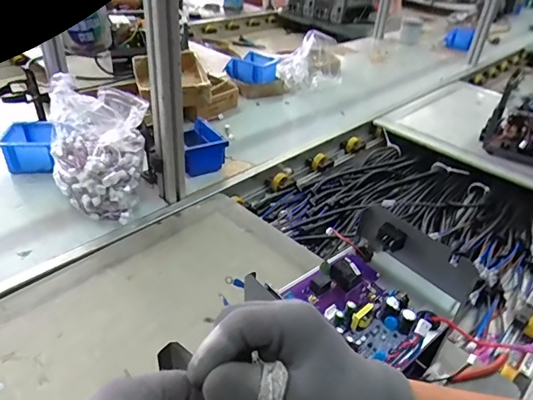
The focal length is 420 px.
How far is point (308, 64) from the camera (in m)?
1.31
